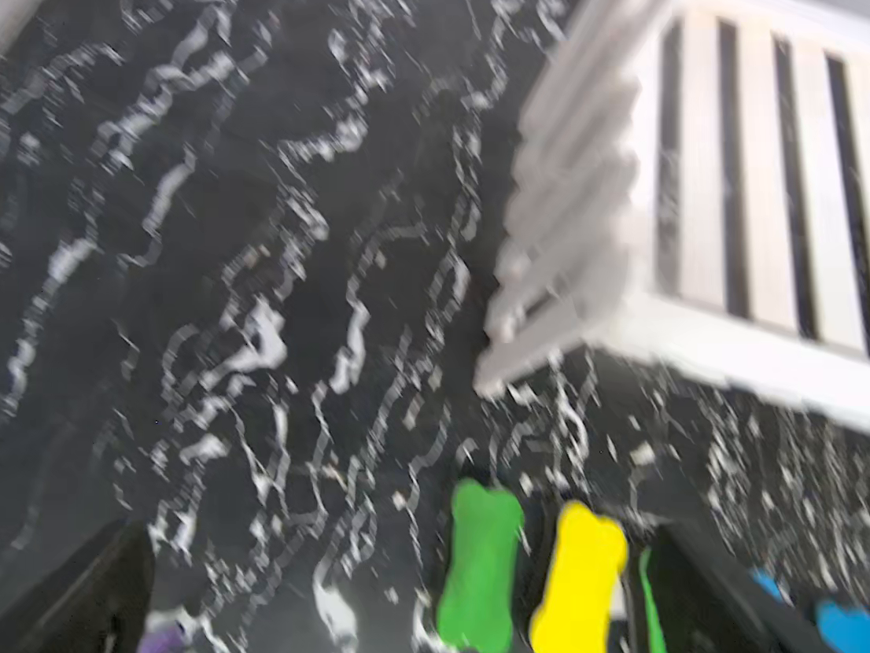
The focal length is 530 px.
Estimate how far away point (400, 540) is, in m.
0.286
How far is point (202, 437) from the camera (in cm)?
29.0
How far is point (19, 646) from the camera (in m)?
0.067
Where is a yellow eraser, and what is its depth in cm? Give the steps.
Pixel: (569, 623)
Edge pixels: (546, 586), (611, 599)
Size in pixels = √((611 - 546)² + (599 - 586)²) = 66 px
Real size ≈ 3.5 cm
Distance from the camera = focal length · real size / size in pixels = 530 · 3.5 / 66 = 28.1 cm
